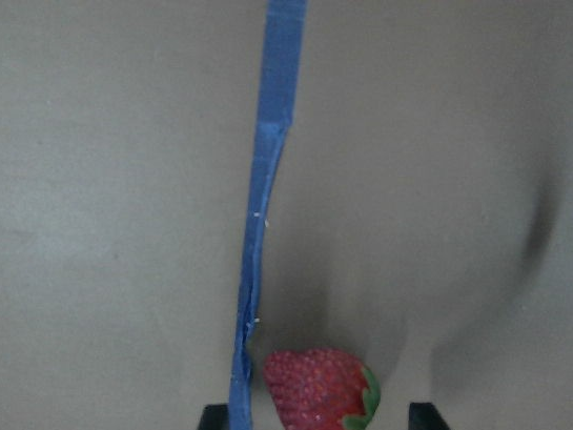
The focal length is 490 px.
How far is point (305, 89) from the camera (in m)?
0.133
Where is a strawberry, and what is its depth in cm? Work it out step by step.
Position in the image: (325, 393)
Edges: (278, 415), (374, 377)
Size in pixels = sqrt((374 - 278)**2 + (415 - 377)**2) = 103 px
Real size ~ 3.1 cm
Depth = focal length * real size / size in pixels = 490 * 3.1 / 103 = 14.7 cm
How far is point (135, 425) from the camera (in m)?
0.173
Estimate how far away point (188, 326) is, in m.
0.159
